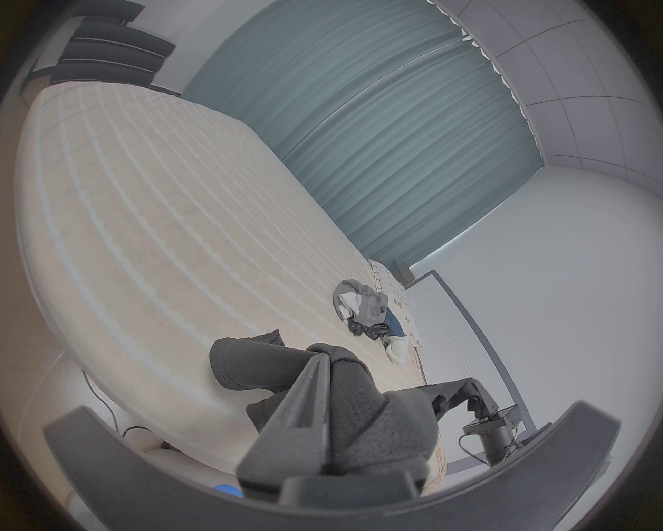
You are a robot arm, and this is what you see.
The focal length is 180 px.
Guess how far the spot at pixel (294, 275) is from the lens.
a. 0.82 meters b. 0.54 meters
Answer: b
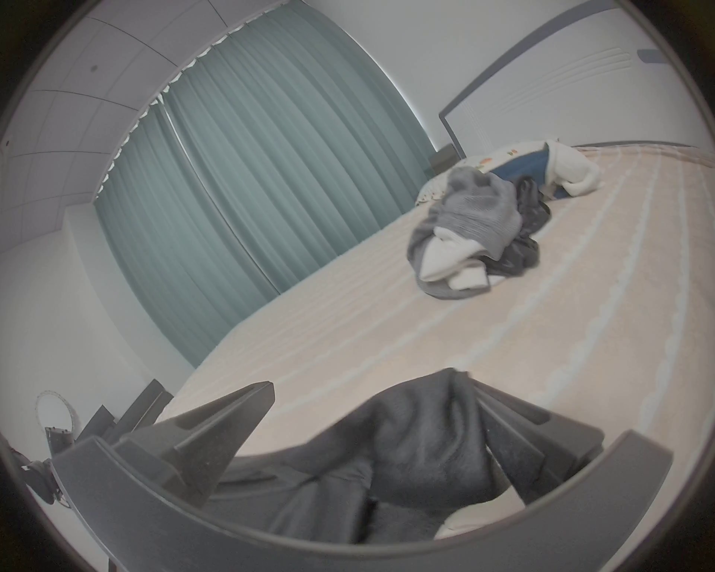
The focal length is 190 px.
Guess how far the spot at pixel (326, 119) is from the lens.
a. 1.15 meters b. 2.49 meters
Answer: a
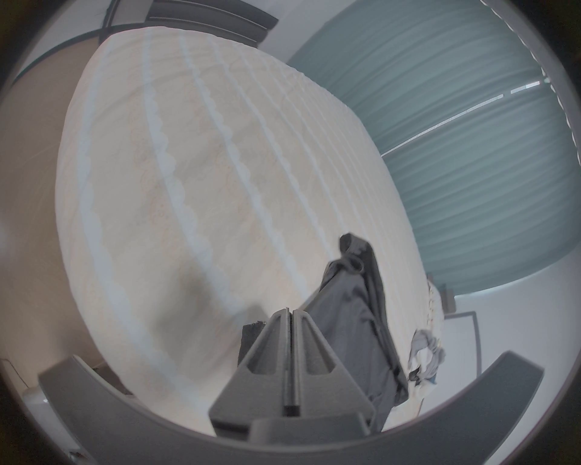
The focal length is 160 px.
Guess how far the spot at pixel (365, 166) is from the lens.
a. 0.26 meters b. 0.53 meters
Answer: b
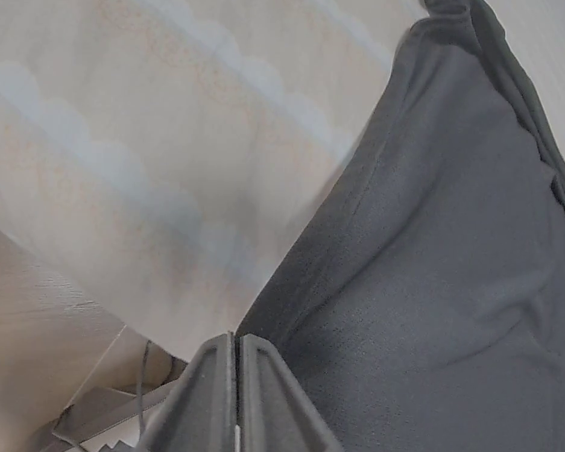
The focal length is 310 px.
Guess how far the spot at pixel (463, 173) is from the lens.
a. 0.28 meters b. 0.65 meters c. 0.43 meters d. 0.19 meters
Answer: d
